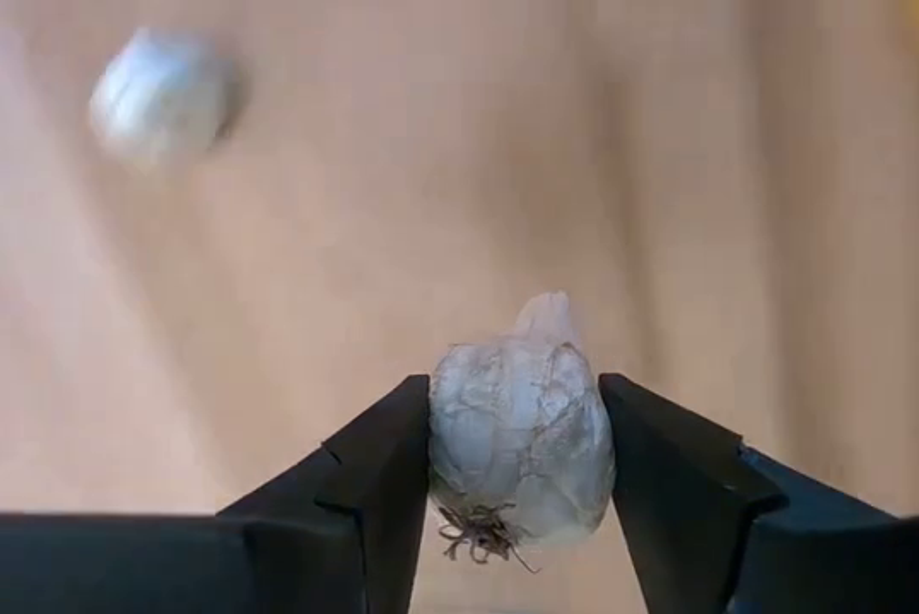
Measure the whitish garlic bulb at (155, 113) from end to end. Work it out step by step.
Physical size ~ 4.9 cm
Edges: (128, 159), (199, 41)
Size in pixels = sqrt((199 - 128)**2 + (159 - 41)**2) = 138 px
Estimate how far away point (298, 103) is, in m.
0.186
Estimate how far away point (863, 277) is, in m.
0.188
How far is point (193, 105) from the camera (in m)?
0.169
